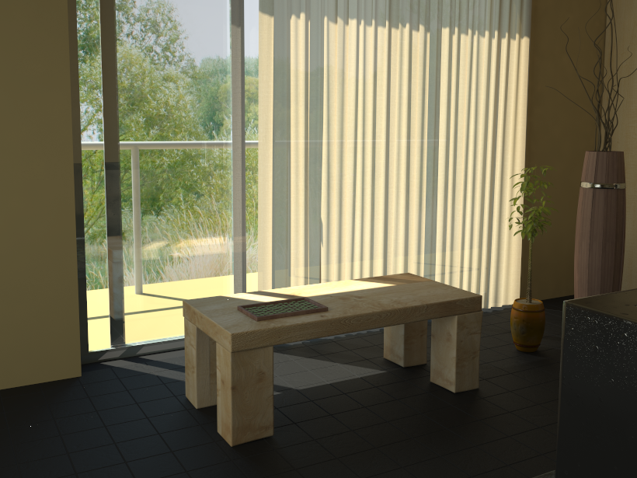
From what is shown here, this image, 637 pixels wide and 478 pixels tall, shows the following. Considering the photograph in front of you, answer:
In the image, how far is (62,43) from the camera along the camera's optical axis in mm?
2817

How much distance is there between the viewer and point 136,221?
325 centimetres

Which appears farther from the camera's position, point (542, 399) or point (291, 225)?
point (291, 225)

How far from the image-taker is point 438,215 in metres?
3.87

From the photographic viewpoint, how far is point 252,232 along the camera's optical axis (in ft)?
11.7

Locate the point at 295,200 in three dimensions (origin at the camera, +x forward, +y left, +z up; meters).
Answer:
(3.41, 0.11, 0.19)

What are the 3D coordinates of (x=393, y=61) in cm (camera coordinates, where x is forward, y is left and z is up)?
(356, -39, 92)

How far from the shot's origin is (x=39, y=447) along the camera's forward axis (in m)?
2.40

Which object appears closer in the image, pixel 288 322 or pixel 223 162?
pixel 288 322

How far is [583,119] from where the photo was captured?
4367 mm

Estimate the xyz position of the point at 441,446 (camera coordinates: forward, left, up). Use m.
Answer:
(2.41, -0.42, -0.71)

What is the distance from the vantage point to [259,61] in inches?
126

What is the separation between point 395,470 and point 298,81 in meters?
1.88

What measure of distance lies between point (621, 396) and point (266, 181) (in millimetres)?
2256

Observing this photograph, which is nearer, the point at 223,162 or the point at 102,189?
the point at 102,189

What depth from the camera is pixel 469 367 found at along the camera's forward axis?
114 inches

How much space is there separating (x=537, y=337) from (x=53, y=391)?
2.21 meters

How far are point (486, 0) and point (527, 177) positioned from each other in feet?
3.79

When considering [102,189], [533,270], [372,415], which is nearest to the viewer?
[372,415]

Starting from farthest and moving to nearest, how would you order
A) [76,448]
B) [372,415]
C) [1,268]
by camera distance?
[1,268] → [372,415] → [76,448]

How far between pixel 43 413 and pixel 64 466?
1.54 ft

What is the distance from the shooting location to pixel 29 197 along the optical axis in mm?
2848

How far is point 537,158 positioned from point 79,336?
2827mm
